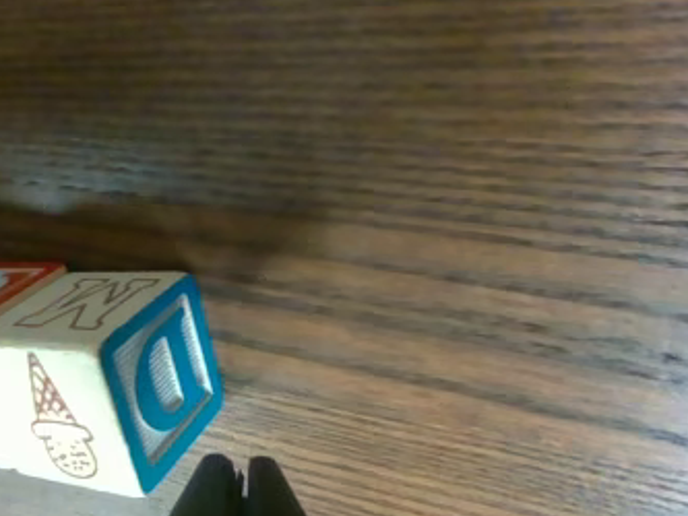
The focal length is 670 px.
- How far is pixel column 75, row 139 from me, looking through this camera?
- 0.121 m
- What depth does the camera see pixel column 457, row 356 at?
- 0.113 m
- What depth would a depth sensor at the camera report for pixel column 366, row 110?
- 0.102 m
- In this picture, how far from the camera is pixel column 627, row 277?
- 0.100 m
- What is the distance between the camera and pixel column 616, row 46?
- 0.089 m
